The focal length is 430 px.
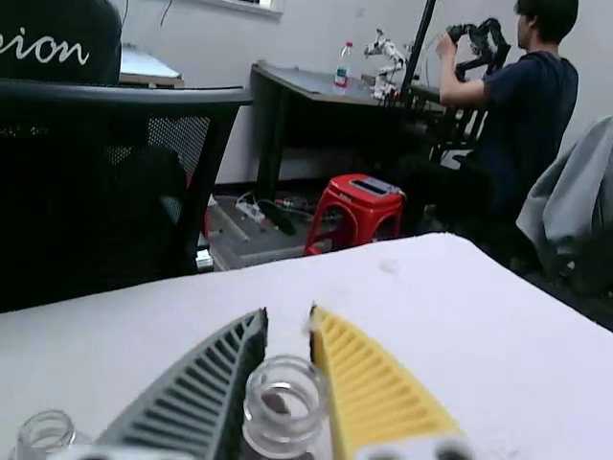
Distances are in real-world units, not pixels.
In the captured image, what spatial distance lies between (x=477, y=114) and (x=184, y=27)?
131.4cm

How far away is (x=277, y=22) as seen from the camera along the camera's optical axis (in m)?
2.081

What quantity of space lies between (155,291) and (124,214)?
0.159 m

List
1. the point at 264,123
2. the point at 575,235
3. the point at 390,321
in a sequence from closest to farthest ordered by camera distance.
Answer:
the point at 390,321, the point at 575,235, the point at 264,123

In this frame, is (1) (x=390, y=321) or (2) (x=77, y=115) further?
(1) (x=390, y=321)

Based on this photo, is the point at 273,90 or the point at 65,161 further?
the point at 273,90

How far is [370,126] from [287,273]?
211.5 centimetres

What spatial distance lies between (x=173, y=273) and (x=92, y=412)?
385 mm

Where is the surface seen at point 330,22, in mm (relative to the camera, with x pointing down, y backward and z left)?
(-1073, -2235, -119)

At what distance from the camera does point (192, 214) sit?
2.017 ft

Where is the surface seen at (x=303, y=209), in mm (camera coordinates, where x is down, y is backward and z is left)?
(-116, -2340, 26)

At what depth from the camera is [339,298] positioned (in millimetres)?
478

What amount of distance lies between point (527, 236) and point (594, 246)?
8.11 inches

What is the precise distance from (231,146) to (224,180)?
0.647 ft

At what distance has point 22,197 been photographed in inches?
17.47

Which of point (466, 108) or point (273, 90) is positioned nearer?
point (466, 108)

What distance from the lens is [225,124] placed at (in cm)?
51.0

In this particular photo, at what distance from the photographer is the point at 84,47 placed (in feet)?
2.033

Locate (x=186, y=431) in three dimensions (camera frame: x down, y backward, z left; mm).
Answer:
(38, -81, 23)

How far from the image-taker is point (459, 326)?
0.475 m

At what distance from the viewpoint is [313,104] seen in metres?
2.227

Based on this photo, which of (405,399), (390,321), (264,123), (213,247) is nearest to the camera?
(405,399)

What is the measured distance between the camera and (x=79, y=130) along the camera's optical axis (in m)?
0.413
